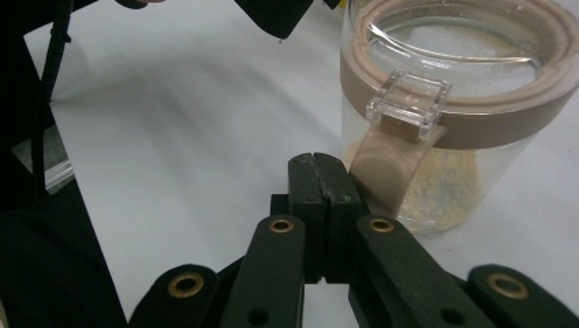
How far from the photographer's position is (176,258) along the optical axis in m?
0.174

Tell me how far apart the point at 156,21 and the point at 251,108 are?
0.197m

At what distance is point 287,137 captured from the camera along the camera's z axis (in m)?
0.214

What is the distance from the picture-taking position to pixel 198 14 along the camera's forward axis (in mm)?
331

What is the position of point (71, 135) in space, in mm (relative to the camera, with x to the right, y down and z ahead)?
(-186, -24, 253)

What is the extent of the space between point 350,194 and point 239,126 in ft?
0.531

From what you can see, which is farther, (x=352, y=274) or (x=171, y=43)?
(x=171, y=43)

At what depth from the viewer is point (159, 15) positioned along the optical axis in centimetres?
34.1

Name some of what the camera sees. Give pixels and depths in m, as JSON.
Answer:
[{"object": "jar", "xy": [452, 115], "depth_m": 0.099}]

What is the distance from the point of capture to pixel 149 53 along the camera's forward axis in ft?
0.992

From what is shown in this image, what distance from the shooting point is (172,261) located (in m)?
0.174

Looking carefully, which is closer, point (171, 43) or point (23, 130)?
point (171, 43)

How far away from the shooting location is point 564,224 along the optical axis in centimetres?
15.0

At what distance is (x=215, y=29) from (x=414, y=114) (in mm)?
288

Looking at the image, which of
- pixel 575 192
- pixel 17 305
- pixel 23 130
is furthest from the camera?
pixel 23 130

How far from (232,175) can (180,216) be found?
4.2 centimetres

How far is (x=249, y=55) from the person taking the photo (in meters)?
0.276

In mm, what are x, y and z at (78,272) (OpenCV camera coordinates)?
(-138, 72, 193)
